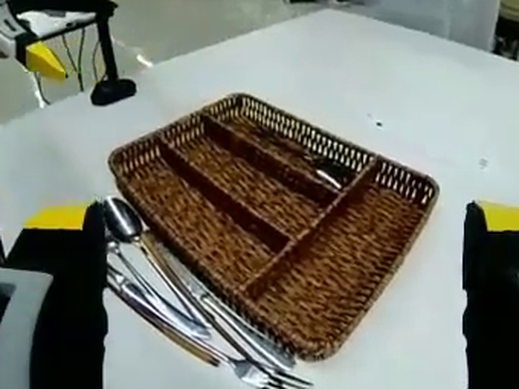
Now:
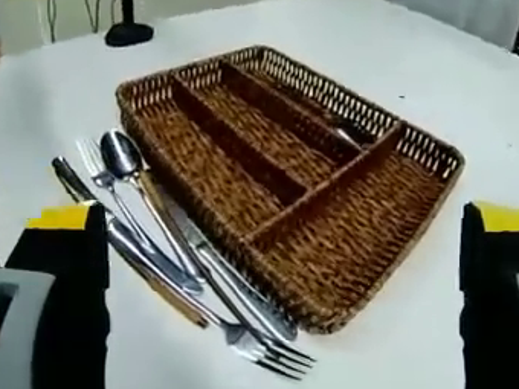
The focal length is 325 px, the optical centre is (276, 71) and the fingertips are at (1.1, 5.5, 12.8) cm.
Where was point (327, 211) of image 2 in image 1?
[312, 252]
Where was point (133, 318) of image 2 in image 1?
[152, 360]
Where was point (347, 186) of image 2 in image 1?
[329, 226]
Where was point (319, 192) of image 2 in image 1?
[302, 239]
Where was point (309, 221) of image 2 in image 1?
[296, 263]
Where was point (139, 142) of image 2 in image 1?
[136, 207]
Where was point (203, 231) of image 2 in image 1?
[204, 283]
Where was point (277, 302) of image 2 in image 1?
[275, 339]
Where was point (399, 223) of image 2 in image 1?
[380, 254]
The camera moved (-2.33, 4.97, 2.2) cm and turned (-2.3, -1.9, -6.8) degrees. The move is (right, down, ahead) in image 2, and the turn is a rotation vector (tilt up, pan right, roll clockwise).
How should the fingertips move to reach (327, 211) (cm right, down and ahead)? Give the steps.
Match in image 1: (312, 252)
Lens distortion: too large to triangulate
Depth ≈ 30.0 cm
Right of the camera ≈ 5.0 cm
Down from the camera ≈ 14.0 cm
From the fingertips = (right, down, depth) - fingertips = (5.0, 14.0, 30.0) - (1.1, 5.5, 12.8) = (3.9, 8.5, 17.2) cm
Would the fingertips close on that exact spot? no
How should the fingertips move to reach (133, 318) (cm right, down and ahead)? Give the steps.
Match in image 1: (152, 360)
Lens distortion: too large to triangulate
Depth ≈ 17.5 cm
Right of the camera ≈ -11.0 cm
Down from the camera ≈ 19.0 cm
From the fingertips = (right, down, depth) - fingertips = (-11.0, 19.0, 17.5) - (1.1, 5.5, 12.8) = (-12.1, 13.5, 4.7) cm
Would the fingertips close on that exact spot? no
